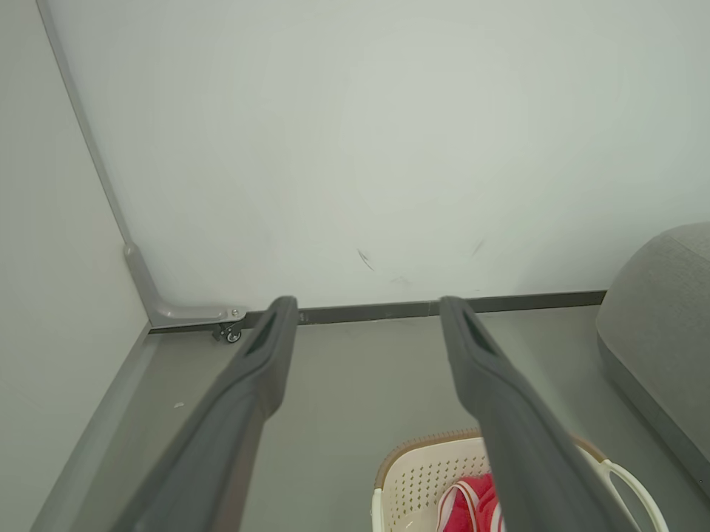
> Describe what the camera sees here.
Two grey gripper fingers reach into view over a plain grey floor, with a white wall or panel behind. A cream basket holding something pinkish-red sits at the bottom, partly hidden by the right finger. A grey padded piece of furniture is at the right edge, and a metal foot with a caster is on the left.
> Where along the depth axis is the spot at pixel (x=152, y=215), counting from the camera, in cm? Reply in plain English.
About 78.1 centimeters.
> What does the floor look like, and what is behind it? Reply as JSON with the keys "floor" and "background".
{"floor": "plain grey", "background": "white wall or panel with a dark strip along the bottom"}
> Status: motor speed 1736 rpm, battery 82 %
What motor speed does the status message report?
1736 rpm
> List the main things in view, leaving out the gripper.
basket, pinkish-red item, grey padded furniture, caster, metal foot, white wall
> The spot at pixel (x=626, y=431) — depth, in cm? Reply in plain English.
Approximately 64.3 centimeters.
